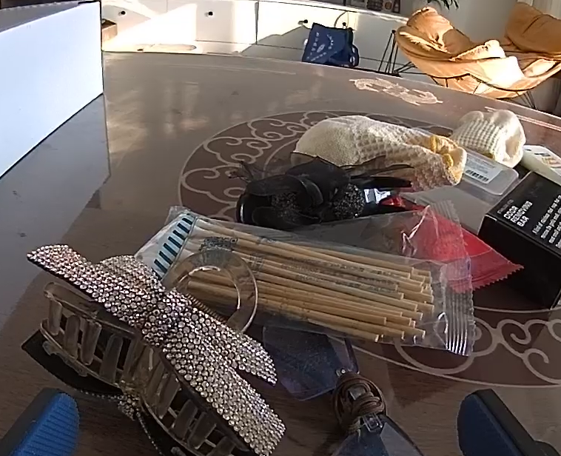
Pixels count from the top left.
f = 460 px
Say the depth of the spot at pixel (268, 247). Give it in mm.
172 millimeters
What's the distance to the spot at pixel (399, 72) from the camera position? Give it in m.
2.452 meters
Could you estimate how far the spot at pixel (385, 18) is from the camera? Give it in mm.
2499 millimeters
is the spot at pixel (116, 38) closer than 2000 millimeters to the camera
no
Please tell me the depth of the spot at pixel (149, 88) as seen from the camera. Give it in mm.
450 millimeters
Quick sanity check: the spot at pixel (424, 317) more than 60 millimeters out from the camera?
yes
